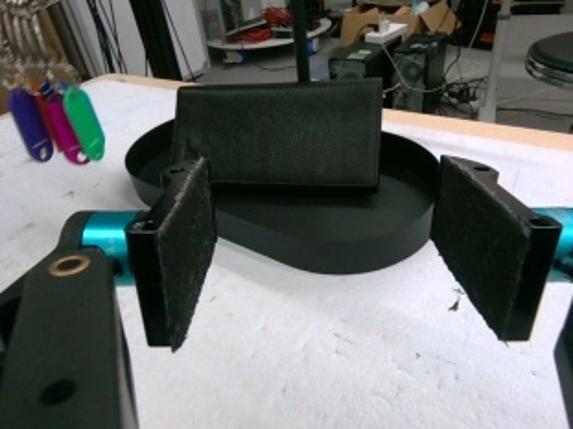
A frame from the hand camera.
Prompt: need width of the wallet
1. 88 millimetres
2. 43 millimetres
3. 183 millimetres
4. 21 millimetres
Response: 1.

Prompt: I'd like the distance from the camera to the wallet.
1. 1520 millimetres
2. 338 millimetres
3. 558 millimetres
4. 921 millimetres
Response: 2.

Prompt: What's the real length of the wallet, longest dimension?
1. 63 millimetres
2. 37 millimetres
3. 184 millimetres
4. 108 millimetres
Response: 3.

